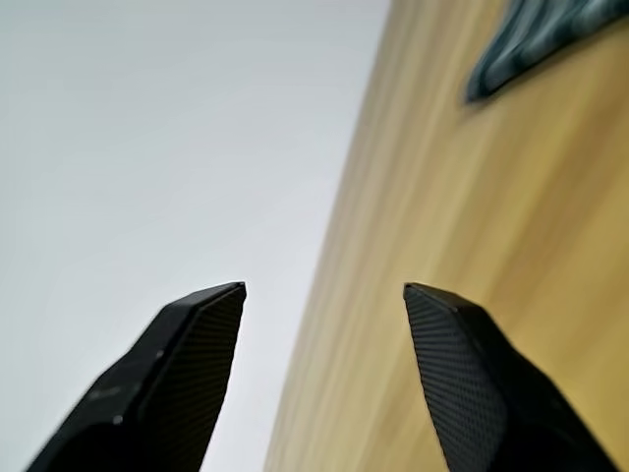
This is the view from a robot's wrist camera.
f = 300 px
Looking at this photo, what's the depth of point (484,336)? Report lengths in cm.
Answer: That's 6.4 centimeters.
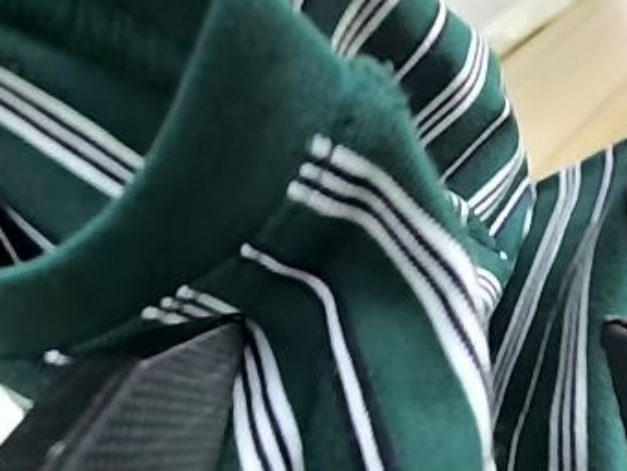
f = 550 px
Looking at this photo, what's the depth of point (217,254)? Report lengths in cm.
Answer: That's 9.2 centimeters.
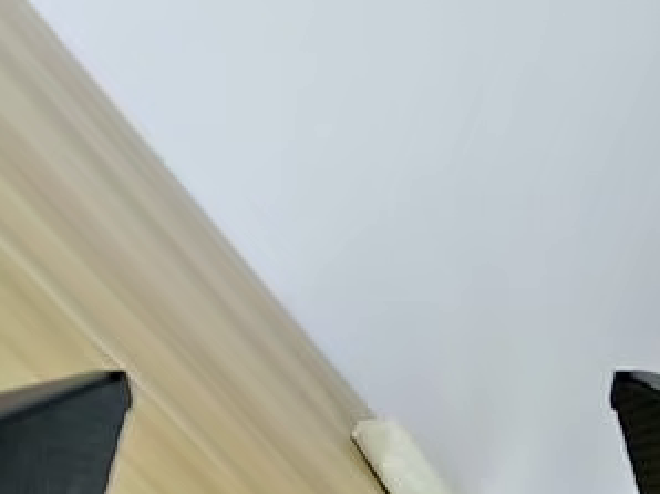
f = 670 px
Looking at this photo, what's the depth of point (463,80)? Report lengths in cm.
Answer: That's 62.5 centimeters.
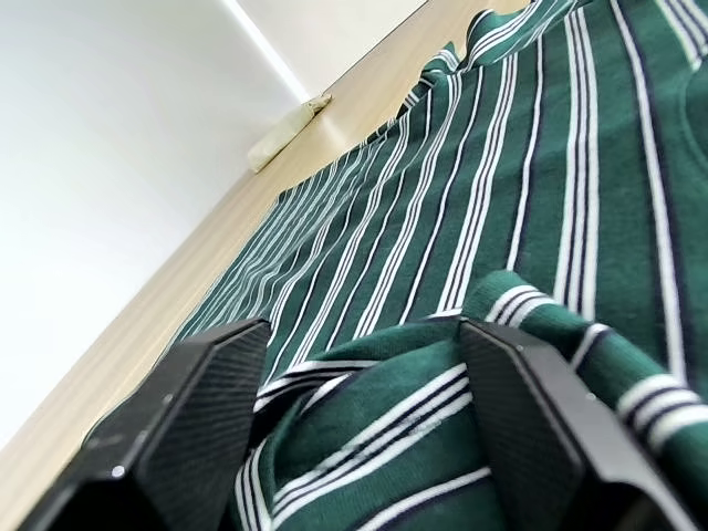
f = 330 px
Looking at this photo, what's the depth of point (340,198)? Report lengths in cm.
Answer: That's 30.1 centimeters.
